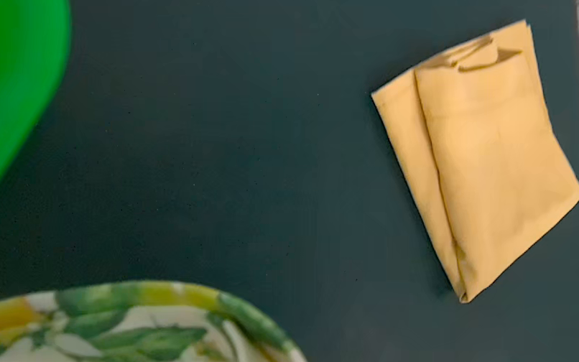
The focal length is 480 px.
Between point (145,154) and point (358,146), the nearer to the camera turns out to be point (145,154).
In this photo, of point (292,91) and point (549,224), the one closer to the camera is point (292,91).
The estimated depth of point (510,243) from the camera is 0.430m.
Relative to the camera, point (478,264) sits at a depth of 0.408m.
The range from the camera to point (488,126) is 0.439m.
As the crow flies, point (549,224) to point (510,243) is 0.079m.
